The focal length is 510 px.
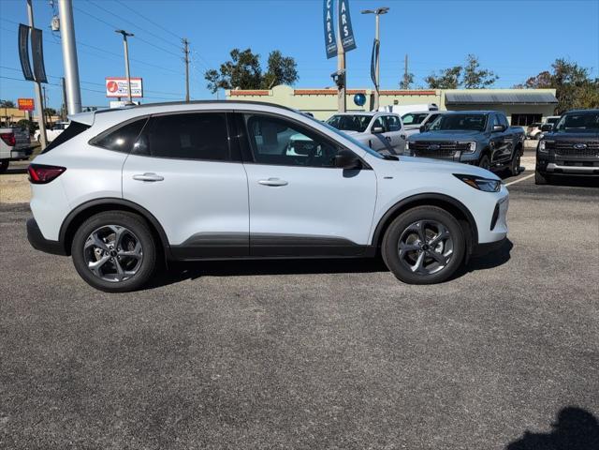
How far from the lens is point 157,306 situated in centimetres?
445

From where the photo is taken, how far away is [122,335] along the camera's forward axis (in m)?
3.87

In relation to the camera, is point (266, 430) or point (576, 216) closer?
point (266, 430)

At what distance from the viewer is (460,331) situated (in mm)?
3881

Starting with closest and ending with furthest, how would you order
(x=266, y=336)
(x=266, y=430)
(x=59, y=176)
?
1. (x=266, y=430)
2. (x=266, y=336)
3. (x=59, y=176)

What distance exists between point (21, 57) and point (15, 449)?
1833cm

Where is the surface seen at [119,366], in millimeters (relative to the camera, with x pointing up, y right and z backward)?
(-944, -1207, -3389)

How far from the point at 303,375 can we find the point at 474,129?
34.1 ft

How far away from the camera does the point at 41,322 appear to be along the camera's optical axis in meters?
4.12

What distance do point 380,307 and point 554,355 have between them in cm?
140

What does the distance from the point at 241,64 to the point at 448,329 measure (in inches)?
2782

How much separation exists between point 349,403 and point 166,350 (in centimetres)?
143

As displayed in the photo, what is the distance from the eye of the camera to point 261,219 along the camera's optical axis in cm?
467

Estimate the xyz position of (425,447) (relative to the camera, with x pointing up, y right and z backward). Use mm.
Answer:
(-1122, 635, -2553)

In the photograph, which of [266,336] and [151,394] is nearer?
[151,394]

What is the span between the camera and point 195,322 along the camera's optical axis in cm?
409

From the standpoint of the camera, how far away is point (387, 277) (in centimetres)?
520

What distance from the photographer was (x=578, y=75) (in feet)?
201

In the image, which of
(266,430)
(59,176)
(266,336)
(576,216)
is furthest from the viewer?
(576,216)

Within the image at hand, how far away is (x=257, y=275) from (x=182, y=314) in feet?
3.96

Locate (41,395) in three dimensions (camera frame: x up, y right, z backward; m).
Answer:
(-1.02, -1.55, -3.04)

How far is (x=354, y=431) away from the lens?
8.80 feet

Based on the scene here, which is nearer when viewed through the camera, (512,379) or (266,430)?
(266,430)
